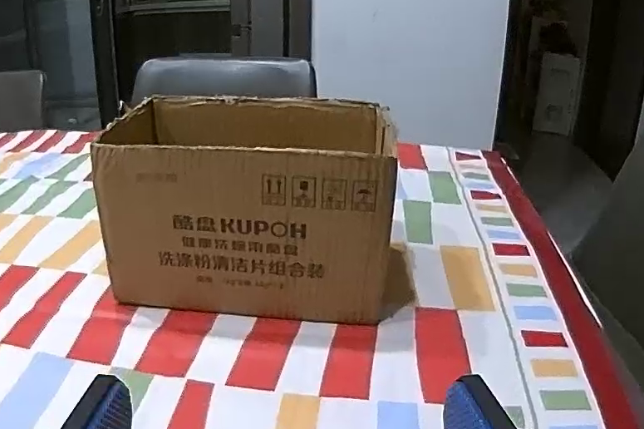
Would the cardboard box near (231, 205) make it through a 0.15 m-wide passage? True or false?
false
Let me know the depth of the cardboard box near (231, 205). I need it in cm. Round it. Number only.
38
